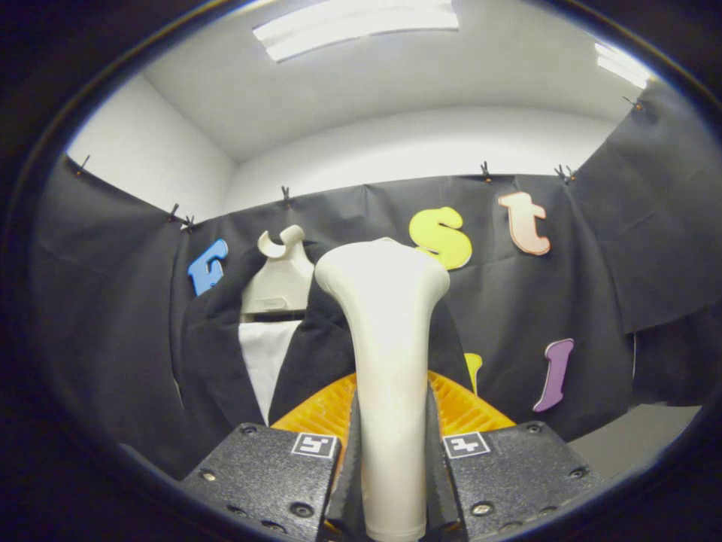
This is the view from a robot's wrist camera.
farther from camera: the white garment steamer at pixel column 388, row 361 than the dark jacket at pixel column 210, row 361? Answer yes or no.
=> No
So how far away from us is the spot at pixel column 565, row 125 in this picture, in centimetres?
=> About 91 centimetres
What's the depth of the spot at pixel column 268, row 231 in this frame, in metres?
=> About 0.92 metres
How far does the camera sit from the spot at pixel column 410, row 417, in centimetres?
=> About 9 centimetres
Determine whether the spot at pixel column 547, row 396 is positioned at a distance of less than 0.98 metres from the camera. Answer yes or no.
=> Yes
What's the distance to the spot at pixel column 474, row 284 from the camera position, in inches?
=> About 27 inches
